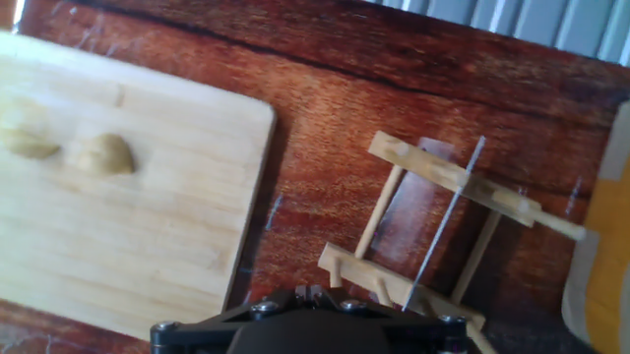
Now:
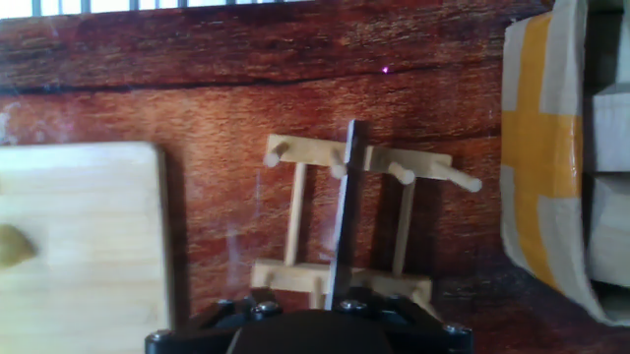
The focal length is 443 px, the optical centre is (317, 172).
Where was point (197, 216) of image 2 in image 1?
[285, 185]
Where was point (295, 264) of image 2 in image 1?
[363, 259]
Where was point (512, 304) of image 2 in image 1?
out of view
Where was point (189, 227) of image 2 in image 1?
[275, 192]
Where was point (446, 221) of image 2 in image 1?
[514, 266]
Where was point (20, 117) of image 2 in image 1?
[156, 45]
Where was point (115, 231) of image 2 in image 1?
[210, 174]
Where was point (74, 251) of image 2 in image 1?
[167, 180]
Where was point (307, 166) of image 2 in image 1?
[402, 171]
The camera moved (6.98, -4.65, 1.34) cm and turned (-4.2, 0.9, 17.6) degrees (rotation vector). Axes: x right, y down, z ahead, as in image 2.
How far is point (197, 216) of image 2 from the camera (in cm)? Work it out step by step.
Match in image 1: (285, 185)
Lens distortion: small
Without the rotation = (285, 185) rotated by (4.2, -0.9, -17.6) degrees = (279, 163)
Shift in x = 279 - 197 = 82 px
Pixels from centre = 279 - 317 = -38 px
Depth = (focal length * move right - pixels from centre * move ahead) / shift = (443 * 6.98 - (-38) * 1.34) / 82 = (3092.14 - (-50.92)) / 82 = 3143.06 / 82 = 38.3 cm
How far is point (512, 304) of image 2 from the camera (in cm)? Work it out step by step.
Match in image 1: out of view, so can't triangulate
Estimated depth ~ 41.2 cm
